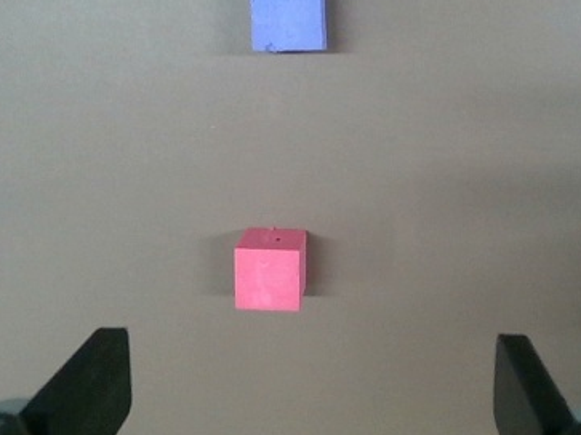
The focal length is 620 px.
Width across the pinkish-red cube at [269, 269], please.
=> Around 6.6 centimeters, I'd say.
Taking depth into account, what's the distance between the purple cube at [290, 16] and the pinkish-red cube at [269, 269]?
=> Roughly 22.8 centimeters.
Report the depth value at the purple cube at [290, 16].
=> Maybe 53.0 centimeters.
